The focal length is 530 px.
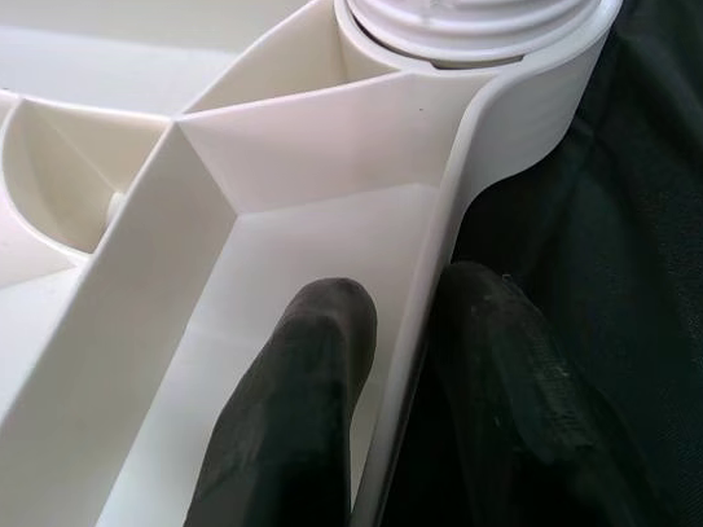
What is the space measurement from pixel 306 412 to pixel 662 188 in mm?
99

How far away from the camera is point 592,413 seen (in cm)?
6.1

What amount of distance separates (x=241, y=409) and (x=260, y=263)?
74 mm

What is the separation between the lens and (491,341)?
0.228 ft

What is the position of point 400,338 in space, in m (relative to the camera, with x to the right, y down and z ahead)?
(0.008, 0.011, 0.080)

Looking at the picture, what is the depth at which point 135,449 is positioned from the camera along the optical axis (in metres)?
0.120

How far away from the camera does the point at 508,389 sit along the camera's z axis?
0.206 ft

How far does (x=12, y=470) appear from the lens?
0.091 m

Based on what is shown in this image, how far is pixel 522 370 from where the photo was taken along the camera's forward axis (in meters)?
0.063

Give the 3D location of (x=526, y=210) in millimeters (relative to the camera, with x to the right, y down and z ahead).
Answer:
(41, -12, 122)

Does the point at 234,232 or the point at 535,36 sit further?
the point at 234,232

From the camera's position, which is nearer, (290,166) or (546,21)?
(546,21)

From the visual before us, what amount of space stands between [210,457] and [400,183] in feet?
0.291

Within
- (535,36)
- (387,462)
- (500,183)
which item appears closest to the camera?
(387,462)

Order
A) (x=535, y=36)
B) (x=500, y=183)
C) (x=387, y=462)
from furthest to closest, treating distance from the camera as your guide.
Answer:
1. (x=500, y=183)
2. (x=535, y=36)
3. (x=387, y=462)

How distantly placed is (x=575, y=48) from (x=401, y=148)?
0.042 metres

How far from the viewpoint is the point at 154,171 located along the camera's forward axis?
118mm

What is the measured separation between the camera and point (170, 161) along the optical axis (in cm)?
12.1

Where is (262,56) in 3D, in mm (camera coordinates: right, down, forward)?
(-22, -52, 131)

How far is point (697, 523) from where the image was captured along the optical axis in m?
0.085

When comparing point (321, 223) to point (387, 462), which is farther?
point (321, 223)

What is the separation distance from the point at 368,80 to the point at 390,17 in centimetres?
1.3
